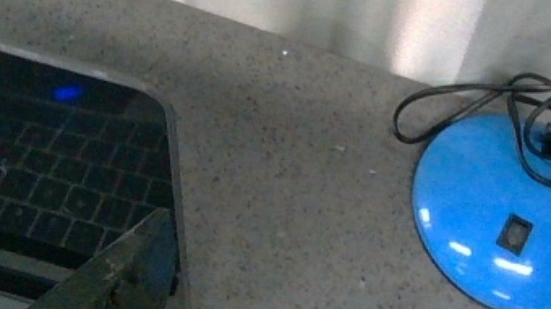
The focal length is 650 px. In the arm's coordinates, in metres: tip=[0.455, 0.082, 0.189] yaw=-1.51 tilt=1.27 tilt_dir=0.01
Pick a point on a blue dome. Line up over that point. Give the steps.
Blue dome: at (516, 235)
Spot straight below the gripper: below the image
Offset right in the image ≈ 0.116 m
Offset up in the image ≈ 0.137 m
Image right, in the arm's axes = (cos(yaw), sin(yaw)) = (cos(-1.51), sin(-1.51)) = (0.061, -0.998)
Image up, in the arm's axes = (-sin(yaw), cos(yaw)) = (0.998, 0.061)
Move = offset right * image right + offset up * image up = 0.116 * (0.061, -0.998) + 0.137 * (0.998, 0.061) = (0.144, -0.107) m
Goal = tip + move = (0.455, 0.082) + (0.144, -0.107) = (0.599, -0.025) m
Distance to move = sqrt(0.144^2 + (-0.107)^2) = 0.179 m
Lined up to begin with (within 0.02 m)? 0.179 >= 0.02, so no
